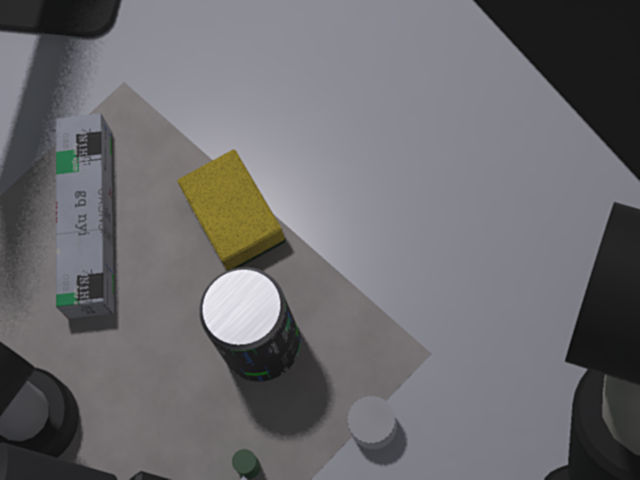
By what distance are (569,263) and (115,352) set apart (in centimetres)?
43.1

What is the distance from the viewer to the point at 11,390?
989 mm

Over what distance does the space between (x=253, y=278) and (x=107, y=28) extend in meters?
0.382

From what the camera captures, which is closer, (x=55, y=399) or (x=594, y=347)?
(x=594, y=347)

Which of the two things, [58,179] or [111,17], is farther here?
[111,17]

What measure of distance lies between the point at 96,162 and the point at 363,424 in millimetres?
364

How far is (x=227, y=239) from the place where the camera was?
114.3cm

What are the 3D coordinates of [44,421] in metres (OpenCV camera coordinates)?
(-0.245, 0.162, 1.094)

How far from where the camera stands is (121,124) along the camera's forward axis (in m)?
1.239

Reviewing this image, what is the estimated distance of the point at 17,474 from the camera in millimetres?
675

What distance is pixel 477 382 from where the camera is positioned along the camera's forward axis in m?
1.103

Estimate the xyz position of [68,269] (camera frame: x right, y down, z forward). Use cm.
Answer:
(-23.5, 2.8, 114.6)

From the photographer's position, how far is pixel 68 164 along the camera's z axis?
118.7 cm

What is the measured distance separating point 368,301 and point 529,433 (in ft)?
0.622

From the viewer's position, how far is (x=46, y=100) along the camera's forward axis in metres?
1.260

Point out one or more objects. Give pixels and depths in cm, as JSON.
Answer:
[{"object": "box", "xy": [84, 217], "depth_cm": 116.4}, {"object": "cap", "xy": [372, 422], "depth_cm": 107.1}]

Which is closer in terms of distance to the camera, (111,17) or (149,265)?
(149,265)

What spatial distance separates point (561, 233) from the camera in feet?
3.758
